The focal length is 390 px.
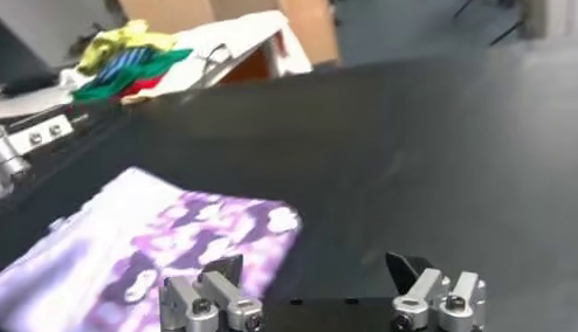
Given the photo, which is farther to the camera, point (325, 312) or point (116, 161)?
point (116, 161)

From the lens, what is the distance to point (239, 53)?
103.1 cm

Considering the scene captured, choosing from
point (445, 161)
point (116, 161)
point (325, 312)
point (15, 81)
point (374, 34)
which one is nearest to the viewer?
point (325, 312)

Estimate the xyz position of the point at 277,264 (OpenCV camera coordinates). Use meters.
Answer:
(-0.009, 0.078, 0.302)

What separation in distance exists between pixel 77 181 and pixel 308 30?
2.278 metres

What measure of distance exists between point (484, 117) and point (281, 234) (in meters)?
0.234

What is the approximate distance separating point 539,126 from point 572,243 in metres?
0.140

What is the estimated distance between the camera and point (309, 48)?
2698 millimetres

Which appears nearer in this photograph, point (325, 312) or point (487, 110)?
point (325, 312)

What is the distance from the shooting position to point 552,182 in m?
0.281

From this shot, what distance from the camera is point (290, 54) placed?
1310 millimetres

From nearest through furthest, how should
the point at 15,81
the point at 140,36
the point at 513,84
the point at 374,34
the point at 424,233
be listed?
the point at 424,233 < the point at 513,84 < the point at 140,36 < the point at 15,81 < the point at 374,34

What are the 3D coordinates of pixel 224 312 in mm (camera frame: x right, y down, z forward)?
(-26, 58, 152)

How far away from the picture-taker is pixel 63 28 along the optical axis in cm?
385.8

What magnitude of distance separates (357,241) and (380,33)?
10.460 ft

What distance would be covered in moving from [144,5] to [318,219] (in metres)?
2.466

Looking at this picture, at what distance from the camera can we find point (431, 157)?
356mm

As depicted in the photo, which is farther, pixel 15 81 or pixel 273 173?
pixel 15 81

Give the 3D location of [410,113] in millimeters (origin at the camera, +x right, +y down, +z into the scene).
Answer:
(136, -58, 432)

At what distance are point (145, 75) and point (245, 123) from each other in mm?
417

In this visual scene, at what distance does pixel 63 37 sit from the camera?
3.856 m

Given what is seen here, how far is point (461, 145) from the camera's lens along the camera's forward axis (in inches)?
14.00

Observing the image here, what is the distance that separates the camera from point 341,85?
55.8cm
